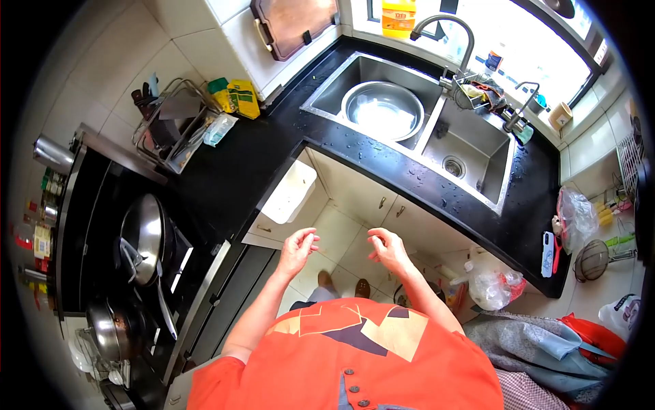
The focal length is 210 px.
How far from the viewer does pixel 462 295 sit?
112.0cm

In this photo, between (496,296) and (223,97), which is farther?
(223,97)

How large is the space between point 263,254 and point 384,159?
60.0 centimetres

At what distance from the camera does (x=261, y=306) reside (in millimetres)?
390

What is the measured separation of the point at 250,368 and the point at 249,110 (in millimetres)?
761

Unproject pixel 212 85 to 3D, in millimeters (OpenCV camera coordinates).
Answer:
(-487, -526, 646)

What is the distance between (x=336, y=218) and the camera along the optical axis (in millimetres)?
1311

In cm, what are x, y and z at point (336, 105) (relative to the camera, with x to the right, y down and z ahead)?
(2.3, -44.3, 78.3)

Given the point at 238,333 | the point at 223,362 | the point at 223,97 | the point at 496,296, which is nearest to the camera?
the point at 223,362

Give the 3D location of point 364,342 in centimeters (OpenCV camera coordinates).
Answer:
(4.8, 18.3, 25.4)

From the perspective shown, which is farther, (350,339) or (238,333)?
(238,333)

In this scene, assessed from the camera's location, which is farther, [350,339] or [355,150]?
[355,150]

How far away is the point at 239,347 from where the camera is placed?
0.327 meters

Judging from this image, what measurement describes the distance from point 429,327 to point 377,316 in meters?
0.085

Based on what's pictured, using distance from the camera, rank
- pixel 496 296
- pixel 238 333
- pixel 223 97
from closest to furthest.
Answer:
1. pixel 238 333
2. pixel 496 296
3. pixel 223 97

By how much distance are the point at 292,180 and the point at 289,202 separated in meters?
0.083

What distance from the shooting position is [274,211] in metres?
0.763

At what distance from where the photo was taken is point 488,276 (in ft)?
1.637

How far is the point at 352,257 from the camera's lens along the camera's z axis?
1.274m

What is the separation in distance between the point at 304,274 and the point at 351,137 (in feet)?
3.272

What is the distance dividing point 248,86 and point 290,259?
1.866 feet

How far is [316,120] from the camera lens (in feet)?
2.183

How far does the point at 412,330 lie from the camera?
25.6 centimetres
